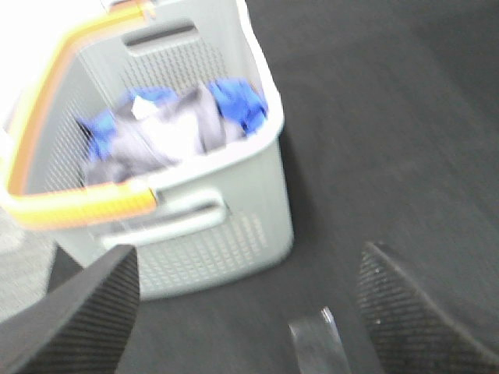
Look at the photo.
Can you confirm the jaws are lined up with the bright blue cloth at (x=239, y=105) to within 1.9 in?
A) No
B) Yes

B

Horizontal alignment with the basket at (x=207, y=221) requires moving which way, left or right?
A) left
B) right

A

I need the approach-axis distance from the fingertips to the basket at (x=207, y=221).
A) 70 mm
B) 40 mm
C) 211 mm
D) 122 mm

C

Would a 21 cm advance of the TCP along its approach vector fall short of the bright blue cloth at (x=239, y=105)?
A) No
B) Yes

B

